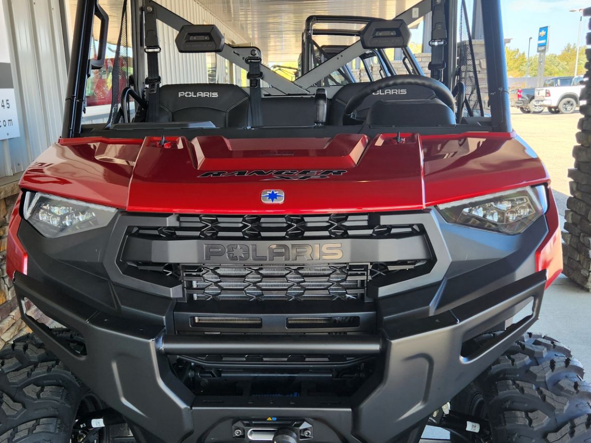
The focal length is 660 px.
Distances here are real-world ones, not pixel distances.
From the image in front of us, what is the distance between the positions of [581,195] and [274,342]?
438 centimetres

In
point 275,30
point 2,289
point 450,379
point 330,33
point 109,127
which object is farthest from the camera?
point 275,30

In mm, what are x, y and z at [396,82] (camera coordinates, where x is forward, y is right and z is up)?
(2619, 396, 541)

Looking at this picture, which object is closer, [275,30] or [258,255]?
[258,255]

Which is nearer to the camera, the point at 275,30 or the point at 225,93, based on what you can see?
the point at 225,93

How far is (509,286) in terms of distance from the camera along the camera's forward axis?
1.71 metres

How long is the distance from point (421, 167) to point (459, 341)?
49 centimetres

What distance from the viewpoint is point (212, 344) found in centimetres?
164

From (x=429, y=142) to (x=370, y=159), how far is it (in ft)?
0.90

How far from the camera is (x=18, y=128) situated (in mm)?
4241

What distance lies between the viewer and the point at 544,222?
1829 mm

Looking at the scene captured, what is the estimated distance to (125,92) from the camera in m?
2.84

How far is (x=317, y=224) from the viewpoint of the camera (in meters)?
1.73

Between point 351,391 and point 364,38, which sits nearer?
point 351,391

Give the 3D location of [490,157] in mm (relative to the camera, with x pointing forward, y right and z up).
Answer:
(1902, 557, 179)

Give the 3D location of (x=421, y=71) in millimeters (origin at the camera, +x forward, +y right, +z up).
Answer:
(3758, 701, 832)

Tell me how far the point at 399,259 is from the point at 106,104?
12.0 feet

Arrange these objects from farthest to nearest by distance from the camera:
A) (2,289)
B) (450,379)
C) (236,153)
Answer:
(2,289) → (236,153) → (450,379)

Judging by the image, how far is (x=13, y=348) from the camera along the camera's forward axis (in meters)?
2.12

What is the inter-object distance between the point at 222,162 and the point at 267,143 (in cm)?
27

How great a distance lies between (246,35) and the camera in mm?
18883

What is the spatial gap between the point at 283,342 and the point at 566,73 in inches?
2774

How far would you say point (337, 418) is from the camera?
1660mm
